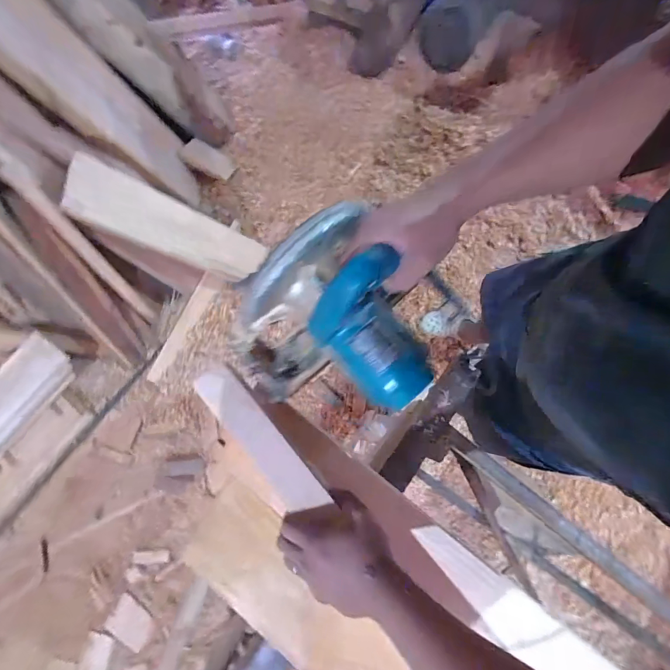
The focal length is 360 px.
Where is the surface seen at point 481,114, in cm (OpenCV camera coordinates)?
(54.5, -81.9, 132.3)

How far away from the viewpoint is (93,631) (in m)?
1.227

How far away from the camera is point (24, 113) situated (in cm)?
94.3

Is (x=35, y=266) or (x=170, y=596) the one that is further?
(x=170, y=596)

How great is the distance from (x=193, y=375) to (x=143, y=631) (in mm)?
909

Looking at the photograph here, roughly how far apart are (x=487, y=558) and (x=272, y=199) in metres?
1.492

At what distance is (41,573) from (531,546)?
65.56 inches

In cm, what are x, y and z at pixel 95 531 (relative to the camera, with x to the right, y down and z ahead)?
(-88.4, 72.5, 131.4)

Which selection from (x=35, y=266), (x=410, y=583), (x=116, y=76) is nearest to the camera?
(x=410, y=583)

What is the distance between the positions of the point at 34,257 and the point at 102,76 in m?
0.616

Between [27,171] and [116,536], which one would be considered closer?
[27,171]

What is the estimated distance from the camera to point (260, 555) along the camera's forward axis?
48.5 cm

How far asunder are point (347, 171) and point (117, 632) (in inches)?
73.17

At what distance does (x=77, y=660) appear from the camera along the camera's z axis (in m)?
1.235

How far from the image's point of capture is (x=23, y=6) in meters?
0.939

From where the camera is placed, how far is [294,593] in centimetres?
47.2

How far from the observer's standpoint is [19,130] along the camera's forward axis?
924mm

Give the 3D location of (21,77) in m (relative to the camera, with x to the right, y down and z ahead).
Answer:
(-0.836, -0.687, 0.948)

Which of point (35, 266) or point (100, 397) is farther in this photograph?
point (100, 397)

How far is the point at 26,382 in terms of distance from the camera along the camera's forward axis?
121.6 cm

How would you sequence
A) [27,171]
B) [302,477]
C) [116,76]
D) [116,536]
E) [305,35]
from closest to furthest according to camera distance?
1. [302,477]
2. [27,171]
3. [116,76]
4. [116,536]
5. [305,35]

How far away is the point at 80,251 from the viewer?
109.5 centimetres

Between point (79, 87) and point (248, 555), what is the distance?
1.370m
